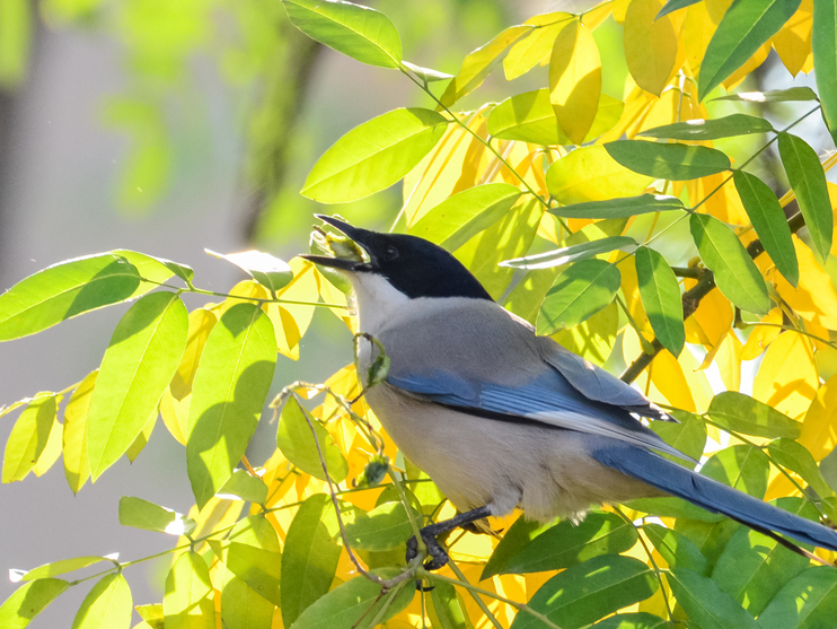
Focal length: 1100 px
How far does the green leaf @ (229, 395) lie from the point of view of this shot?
That's 45.1 centimeters.
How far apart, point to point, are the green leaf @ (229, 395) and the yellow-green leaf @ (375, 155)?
The distance is about 13.1 centimeters.
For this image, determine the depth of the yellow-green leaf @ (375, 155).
Its depth is about 50.4 centimeters.
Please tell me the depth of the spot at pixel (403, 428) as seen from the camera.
I'd say 51.2 centimeters.
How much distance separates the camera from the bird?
Roughly 49.7 centimeters.
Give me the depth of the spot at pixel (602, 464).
48.3 centimeters, roughly.
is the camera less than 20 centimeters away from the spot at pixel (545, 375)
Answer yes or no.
no
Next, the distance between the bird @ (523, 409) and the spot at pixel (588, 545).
~6.9 centimeters
